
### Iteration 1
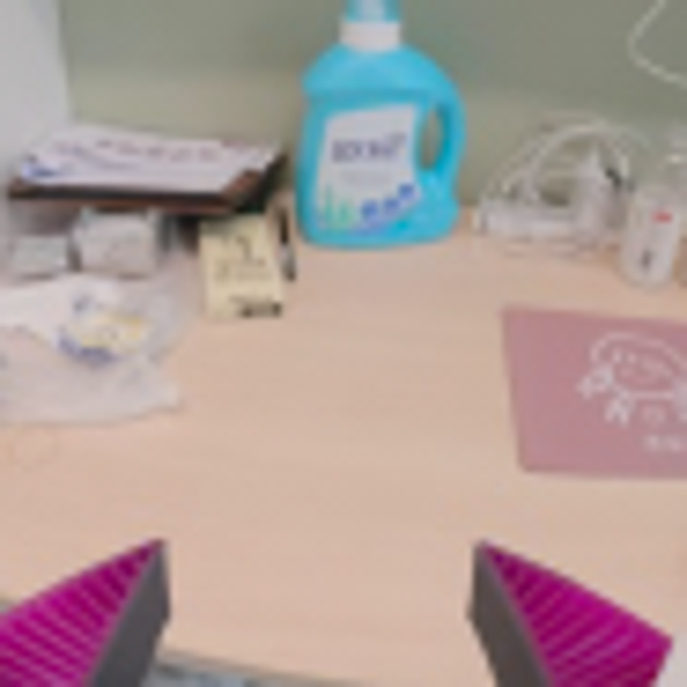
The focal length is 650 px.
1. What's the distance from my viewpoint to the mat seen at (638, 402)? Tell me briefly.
Roughly 21.2 inches.

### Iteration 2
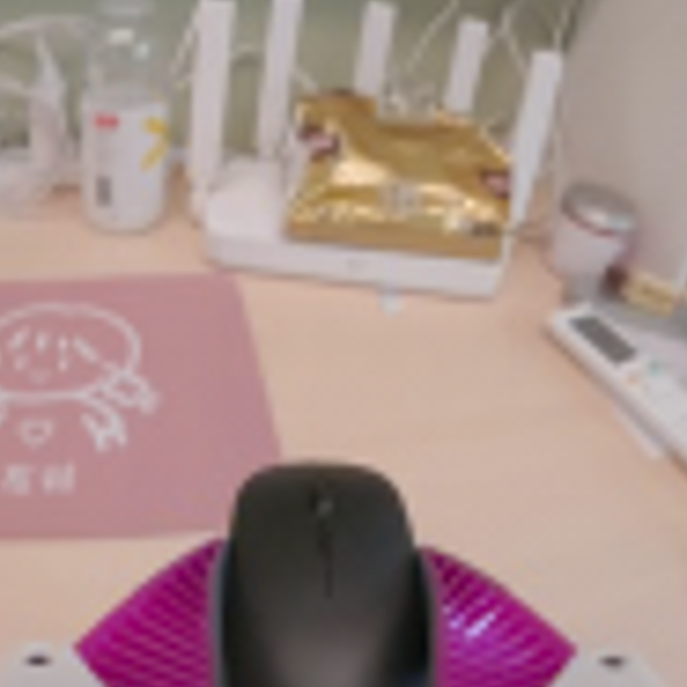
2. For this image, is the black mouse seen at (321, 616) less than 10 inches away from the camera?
yep
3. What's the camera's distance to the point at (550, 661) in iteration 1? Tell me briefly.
The depth is 4.1 inches.
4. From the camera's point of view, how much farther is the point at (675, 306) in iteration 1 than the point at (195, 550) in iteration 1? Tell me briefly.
It's 9.1 inches deeper.
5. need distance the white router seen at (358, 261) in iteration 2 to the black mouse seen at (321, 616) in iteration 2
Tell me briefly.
roughly 13.7 inches
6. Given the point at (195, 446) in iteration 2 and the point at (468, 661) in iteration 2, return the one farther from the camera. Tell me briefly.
It's the point at (195, 446) in iteration 2.
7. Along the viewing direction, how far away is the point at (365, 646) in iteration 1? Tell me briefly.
The point at (365, 646) in iteration 1 sits about 14.7 inches away.
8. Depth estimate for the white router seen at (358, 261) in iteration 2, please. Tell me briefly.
Estimated at 17.7 inches.
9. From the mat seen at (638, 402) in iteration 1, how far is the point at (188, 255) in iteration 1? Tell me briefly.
That's roughly 18.9 inches.
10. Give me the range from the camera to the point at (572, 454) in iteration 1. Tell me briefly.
19.4 inches from the camera.
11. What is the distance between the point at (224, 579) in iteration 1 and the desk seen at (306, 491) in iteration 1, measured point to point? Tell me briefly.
Best guess: 3.6 inches.
